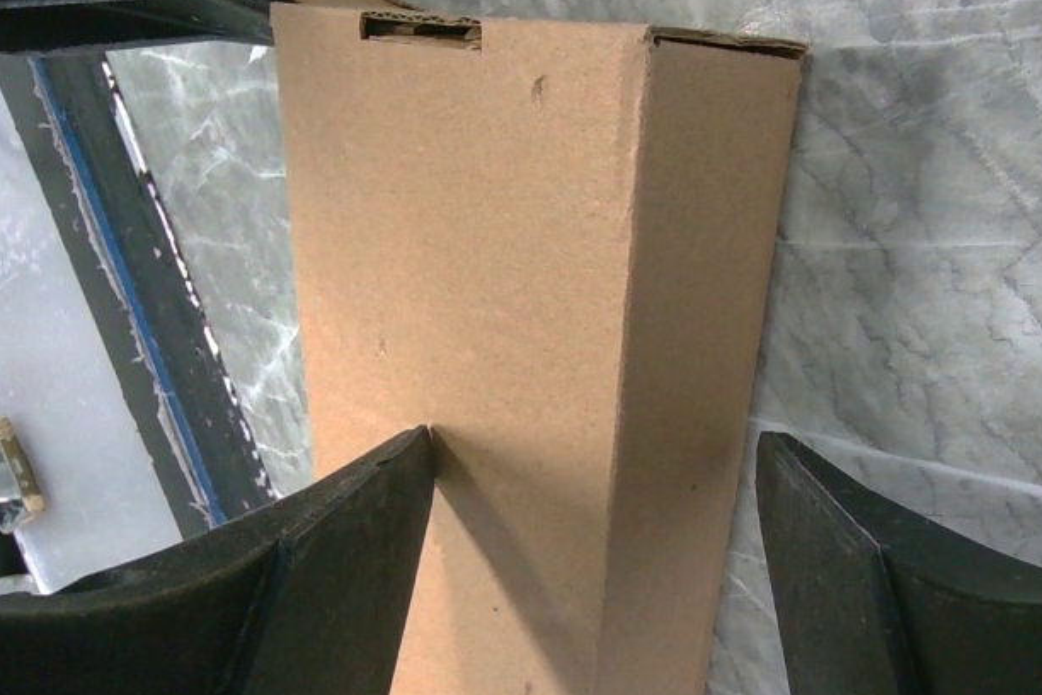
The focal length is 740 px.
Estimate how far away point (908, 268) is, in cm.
13.2
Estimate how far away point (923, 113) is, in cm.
12.4
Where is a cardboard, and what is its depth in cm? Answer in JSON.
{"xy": [538, 160], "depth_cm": 11.2}
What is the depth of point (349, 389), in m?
0.160
